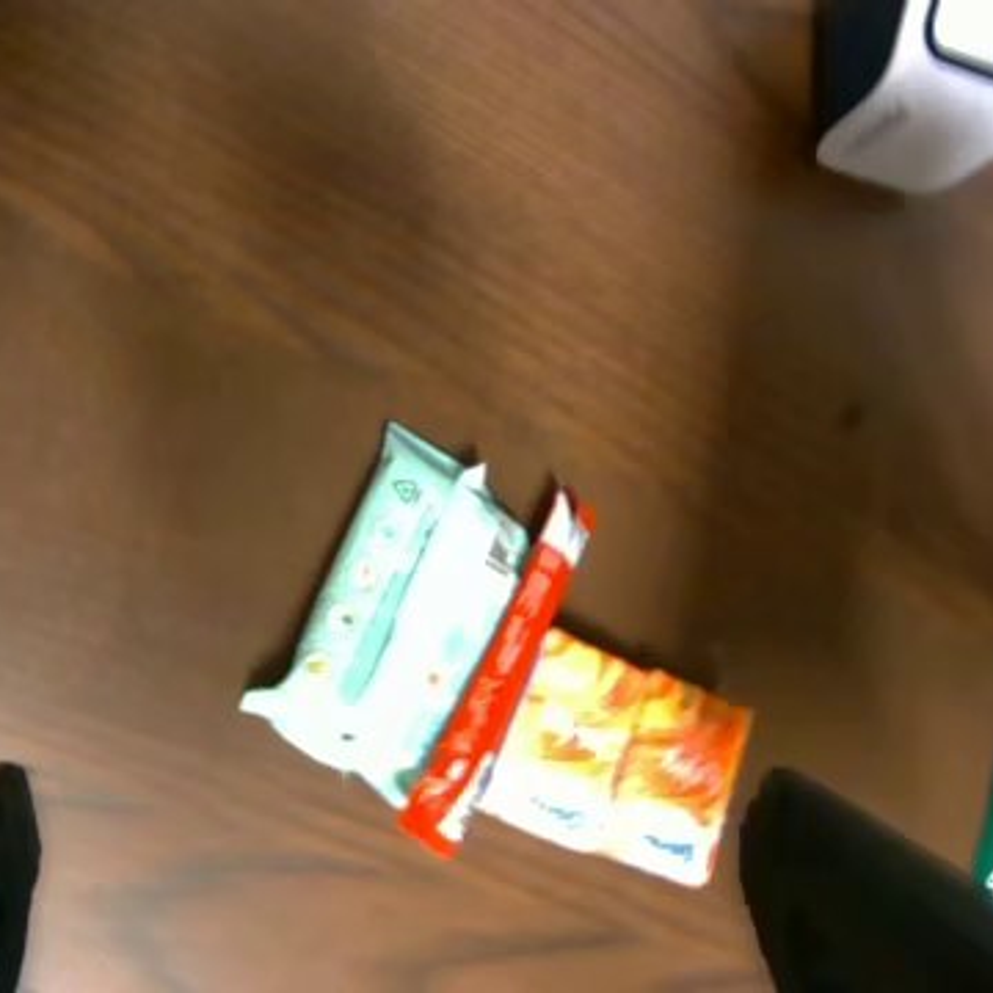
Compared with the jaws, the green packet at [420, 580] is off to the right.
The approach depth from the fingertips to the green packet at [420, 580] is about 219 millimetres.
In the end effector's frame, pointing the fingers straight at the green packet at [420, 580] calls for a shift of 15 millimetres right and 104 millimetres down.
